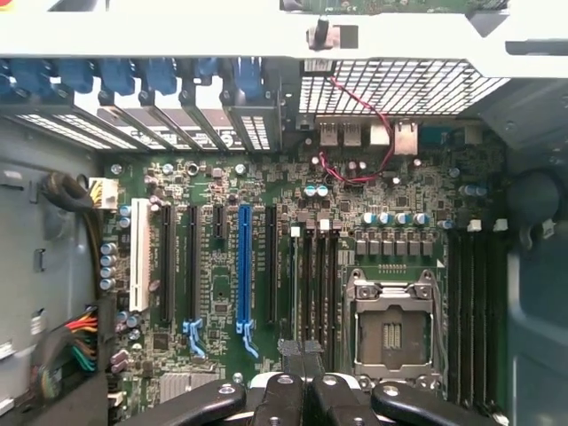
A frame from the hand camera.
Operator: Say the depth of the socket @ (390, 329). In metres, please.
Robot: I'd say 0.273 m.
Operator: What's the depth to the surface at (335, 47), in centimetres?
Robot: The surface at (335, 47) sits about 13.0 cm away.
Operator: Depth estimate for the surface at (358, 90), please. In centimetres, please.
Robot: Around 20.1 cm.
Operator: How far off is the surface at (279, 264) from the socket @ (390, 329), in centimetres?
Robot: Roughly 10.1 cm in a straight line.
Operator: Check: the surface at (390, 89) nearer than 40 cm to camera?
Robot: Yes
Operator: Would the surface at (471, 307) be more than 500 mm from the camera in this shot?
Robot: No
